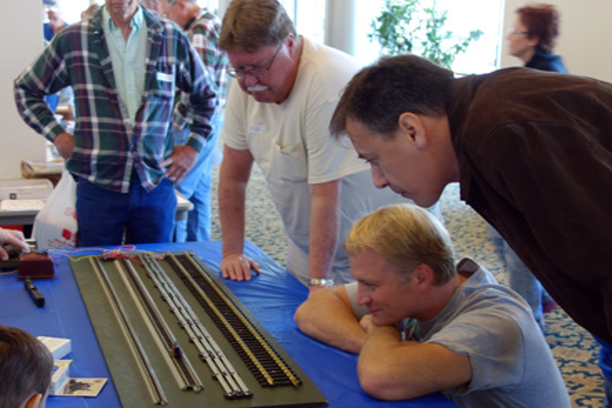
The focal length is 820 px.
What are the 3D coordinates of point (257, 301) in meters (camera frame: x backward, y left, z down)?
(-2.24, 0.14, 0.27)

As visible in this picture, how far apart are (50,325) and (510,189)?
4.07 ft

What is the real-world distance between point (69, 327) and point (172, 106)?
1.47 meters

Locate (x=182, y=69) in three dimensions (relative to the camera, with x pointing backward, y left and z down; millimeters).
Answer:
(-3288, 498, -536)

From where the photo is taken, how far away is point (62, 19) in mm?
7376

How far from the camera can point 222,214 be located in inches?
105

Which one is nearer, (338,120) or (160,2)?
(338,120)

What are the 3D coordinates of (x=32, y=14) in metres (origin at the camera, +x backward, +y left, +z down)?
(-4.41, 1.49, -1.03)

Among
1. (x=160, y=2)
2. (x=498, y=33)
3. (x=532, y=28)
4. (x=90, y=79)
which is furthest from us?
(x=498, y=33)

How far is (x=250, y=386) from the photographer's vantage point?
5.34 feet

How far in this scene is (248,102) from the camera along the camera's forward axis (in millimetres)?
2688

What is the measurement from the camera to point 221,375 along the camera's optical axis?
1668mm

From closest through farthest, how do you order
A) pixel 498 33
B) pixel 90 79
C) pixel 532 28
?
1. pixel 90 79
2. pixel 532 28
3. pixel 498 33

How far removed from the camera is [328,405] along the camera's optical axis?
1.58 m

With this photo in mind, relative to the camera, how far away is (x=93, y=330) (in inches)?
76.2

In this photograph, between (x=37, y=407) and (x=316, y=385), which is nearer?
(x=37, y=407)

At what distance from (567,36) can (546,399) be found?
4.88 m

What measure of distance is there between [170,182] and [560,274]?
2.19 metres

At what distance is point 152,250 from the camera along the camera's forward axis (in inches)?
108

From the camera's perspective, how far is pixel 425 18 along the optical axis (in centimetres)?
842

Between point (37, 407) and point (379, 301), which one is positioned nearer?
point (37, 407)

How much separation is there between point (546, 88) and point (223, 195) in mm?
1601

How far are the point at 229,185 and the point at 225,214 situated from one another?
102mm
